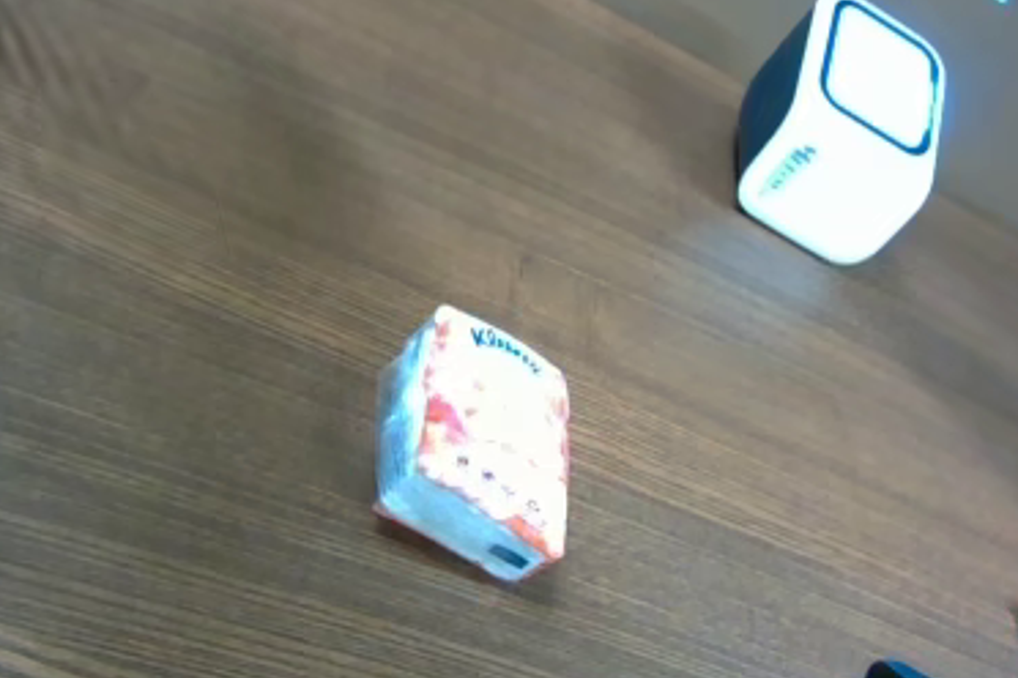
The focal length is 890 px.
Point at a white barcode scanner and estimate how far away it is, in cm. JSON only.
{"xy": [844, 99], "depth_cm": 45.2}
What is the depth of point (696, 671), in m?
0.28
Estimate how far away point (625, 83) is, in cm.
51.1
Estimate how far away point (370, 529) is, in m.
0.26
